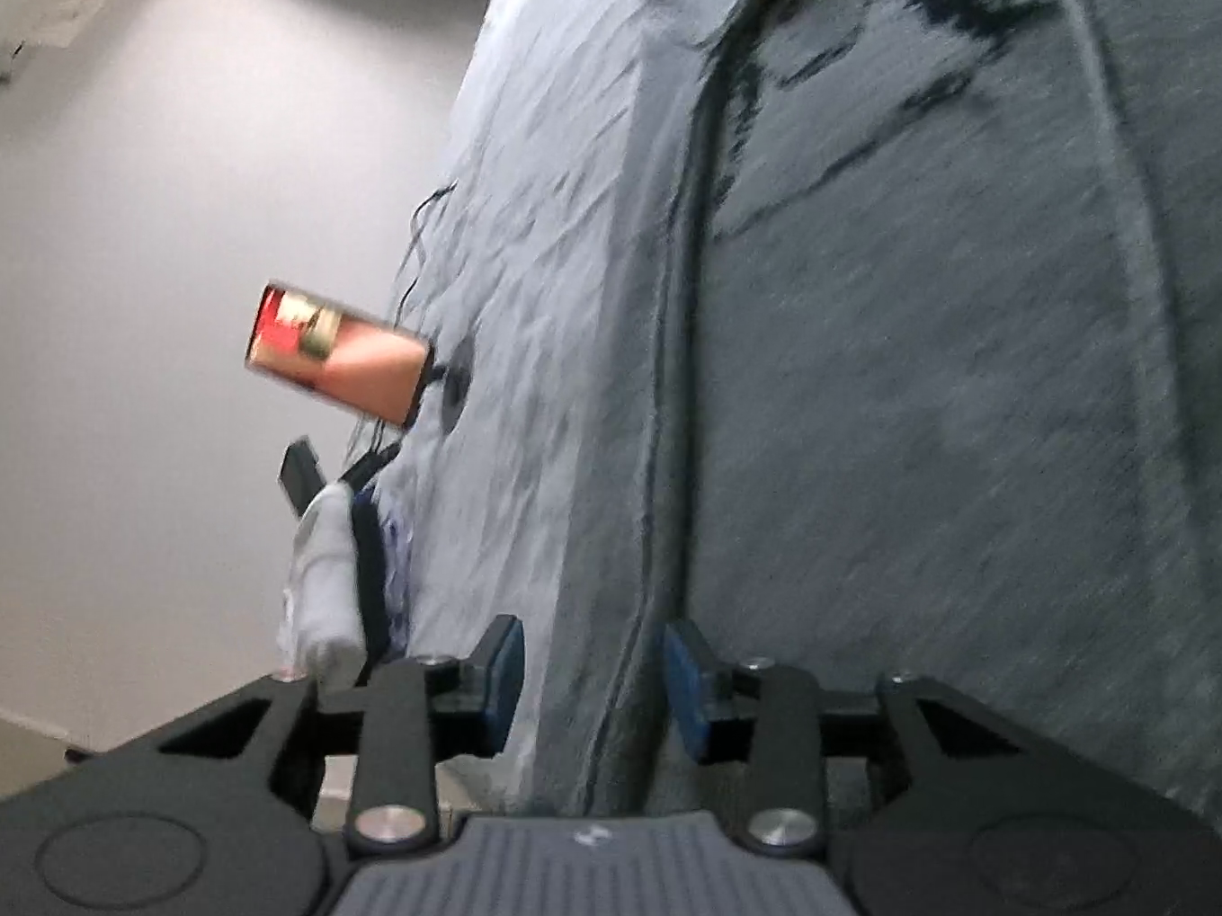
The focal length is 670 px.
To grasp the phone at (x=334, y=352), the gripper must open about 2.6 inches.
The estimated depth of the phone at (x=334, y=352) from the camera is 18.3 inches.
